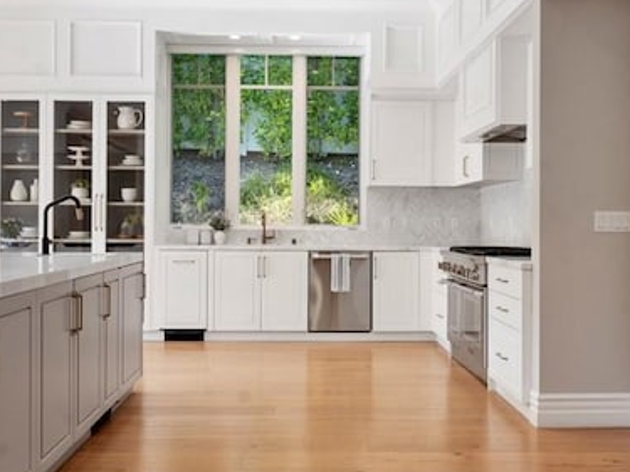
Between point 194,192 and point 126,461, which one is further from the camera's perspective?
point 194,192

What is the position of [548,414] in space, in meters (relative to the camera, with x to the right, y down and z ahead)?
(1.20, 0.91, 3.58)

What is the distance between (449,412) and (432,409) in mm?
101

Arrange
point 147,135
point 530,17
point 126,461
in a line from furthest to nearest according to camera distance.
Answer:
point 147,135 → point 530,17 → point 126,461

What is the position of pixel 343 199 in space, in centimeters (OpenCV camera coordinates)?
(28, -37, 688)

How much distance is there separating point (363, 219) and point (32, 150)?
3108 mm

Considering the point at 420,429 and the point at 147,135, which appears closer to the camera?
the point at 420,429

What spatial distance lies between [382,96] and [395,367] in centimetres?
249

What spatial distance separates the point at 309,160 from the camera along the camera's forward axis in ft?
22.6

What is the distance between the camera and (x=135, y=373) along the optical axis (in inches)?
162

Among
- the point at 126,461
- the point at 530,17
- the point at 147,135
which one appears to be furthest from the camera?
the point at 147,135

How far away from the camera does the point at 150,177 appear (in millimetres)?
6049

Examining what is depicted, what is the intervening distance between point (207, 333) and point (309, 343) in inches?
35.8

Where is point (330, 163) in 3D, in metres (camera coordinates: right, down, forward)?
(0.15, -0.72, 6.88)

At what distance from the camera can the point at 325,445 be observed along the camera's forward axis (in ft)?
10.8

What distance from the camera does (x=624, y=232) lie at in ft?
11.6

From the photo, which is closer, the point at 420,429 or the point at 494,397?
the point at 420,429

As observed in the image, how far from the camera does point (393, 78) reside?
241 inches

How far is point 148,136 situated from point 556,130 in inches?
146

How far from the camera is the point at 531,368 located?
375 cm

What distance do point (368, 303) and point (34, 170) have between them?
3175 millimetres

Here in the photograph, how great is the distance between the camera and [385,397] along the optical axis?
419 cm

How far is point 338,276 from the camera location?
608 cm
